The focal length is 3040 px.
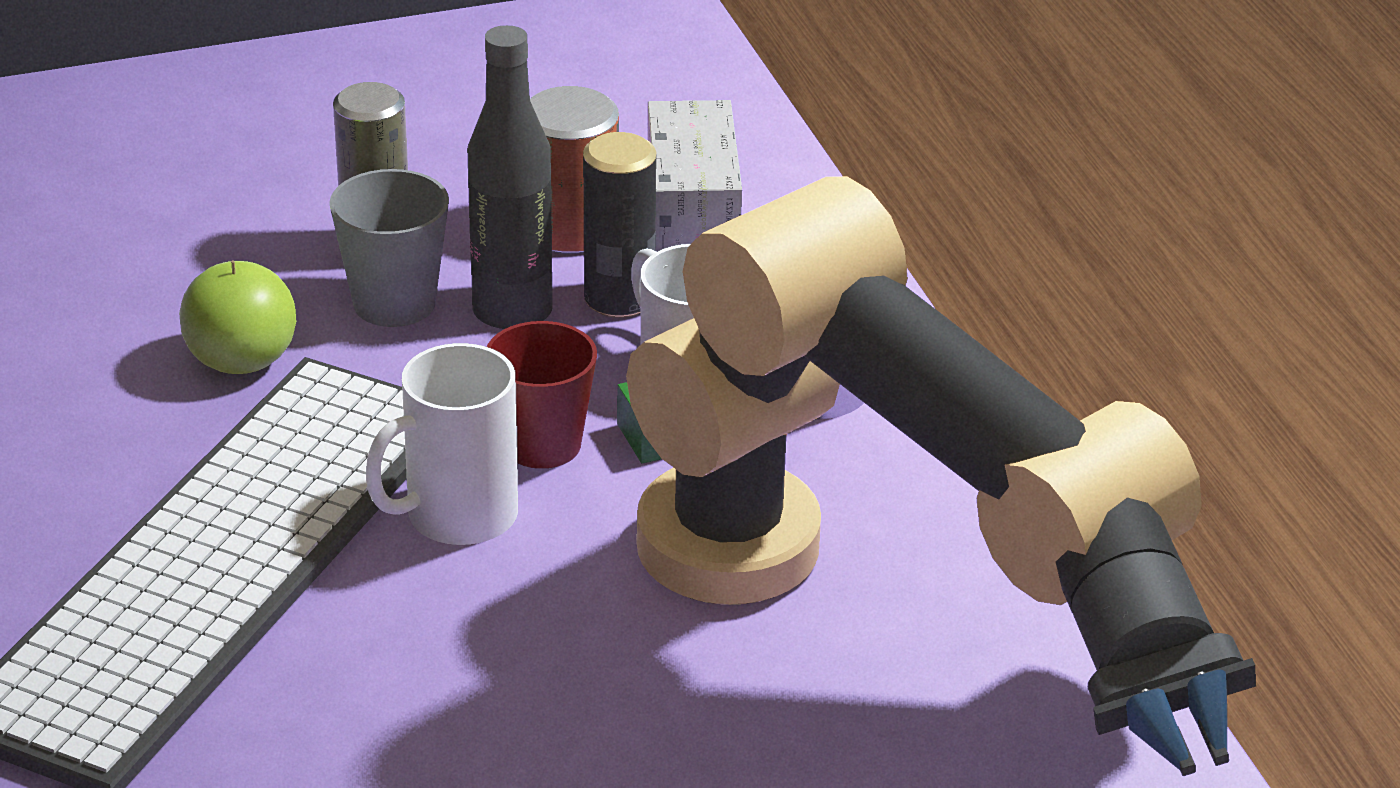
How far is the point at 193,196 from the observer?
2.383m

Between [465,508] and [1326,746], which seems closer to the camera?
[465,508]

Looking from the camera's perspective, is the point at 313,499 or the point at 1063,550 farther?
the point at 313,499

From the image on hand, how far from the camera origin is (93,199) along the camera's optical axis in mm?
2377

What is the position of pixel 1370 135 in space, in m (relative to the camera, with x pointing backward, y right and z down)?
(-3.745, 0.826, -0.318)

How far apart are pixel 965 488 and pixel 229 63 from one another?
80.6 centimetres

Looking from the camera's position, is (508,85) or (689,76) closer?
(508,85)

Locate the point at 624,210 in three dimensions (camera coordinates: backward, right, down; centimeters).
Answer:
(-219.9, -5.5, -13.3)

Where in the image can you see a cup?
(548,388)

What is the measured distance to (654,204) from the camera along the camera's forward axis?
221.9cm

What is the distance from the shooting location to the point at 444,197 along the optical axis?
2.222 metres

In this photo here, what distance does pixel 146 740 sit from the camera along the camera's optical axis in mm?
1865

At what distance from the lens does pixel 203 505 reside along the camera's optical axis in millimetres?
2045

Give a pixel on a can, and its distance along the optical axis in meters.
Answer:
[616,218], 2.203 meters

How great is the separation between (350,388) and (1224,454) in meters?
1.336

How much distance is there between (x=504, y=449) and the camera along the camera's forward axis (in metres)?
2.015

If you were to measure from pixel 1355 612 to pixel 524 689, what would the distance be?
1.328 metres

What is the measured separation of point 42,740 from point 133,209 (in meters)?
0.621

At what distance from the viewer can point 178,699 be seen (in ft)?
6.217
